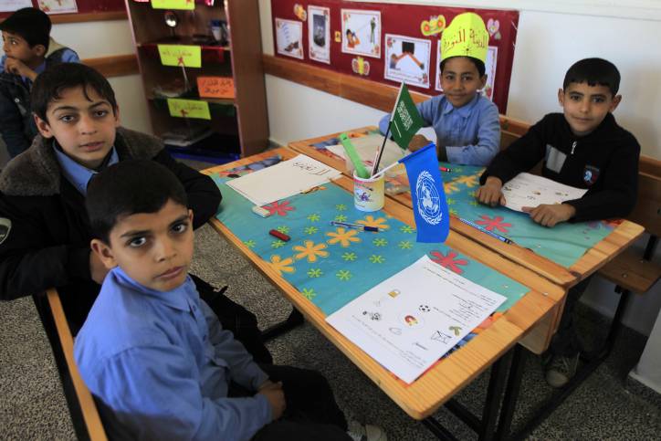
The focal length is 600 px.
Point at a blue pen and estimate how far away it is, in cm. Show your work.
Location: (486, 231)
Endpoints: (459, 218), (511, 243)
Size in pixels = √((511 − 459)² + (243 − 218)²) = 58 px
Real size ≈ 12.7 cm
Distance from the camera = focal length × real size / size in pixels = 600 × 12.7 / 58 = 131.4 cm
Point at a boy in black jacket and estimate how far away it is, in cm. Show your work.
Location: (574, 165)
Endpoints: (552, 384), (588, 58)
Size in pixels = √((588 − 552)² + (384 − 58)²) = 328 px
Real size ≈ 84.8 cm
Distance from the camera = focal length × real size / size in pixels = 600 × 84.8 / 328 = 155.1 cm
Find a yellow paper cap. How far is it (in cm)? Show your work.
Location: (465, 37)
Endpoints: (441, 53), (484, 26)
Size in pixels = √((484 − 441)² + (53 − 26)²) = 51 px
Real size ≈ 14.7 cm
Distance from the camera = focal length × real size / size in pixels = 600 × 14.7 / 51 = 172.9 cm
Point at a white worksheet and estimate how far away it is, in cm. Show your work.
Location: (415, 316)
Endpoints: (342, 334), (503, 296)
Size in pixels = √((503 − 342)² + (334 − 296)²) = 165 px
Real size ≈ 30.1 cm
Distance from the camera = focal length × real size / size in pixels = 600 × 30.1 / 165 = 109.5 cm
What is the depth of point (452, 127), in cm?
190.0
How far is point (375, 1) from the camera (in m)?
2.38
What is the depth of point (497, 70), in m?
2.02
